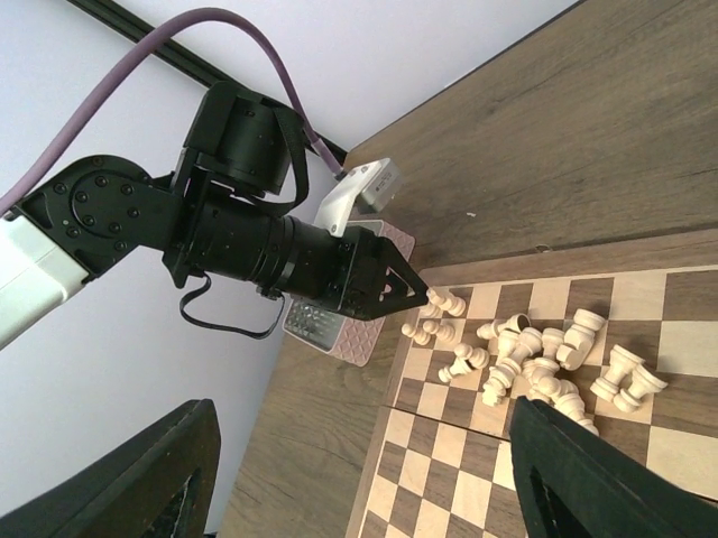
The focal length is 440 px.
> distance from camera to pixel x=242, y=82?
80.4 centimetres
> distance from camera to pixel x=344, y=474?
46.6 centimetres
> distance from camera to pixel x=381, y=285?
34.5 centimetres
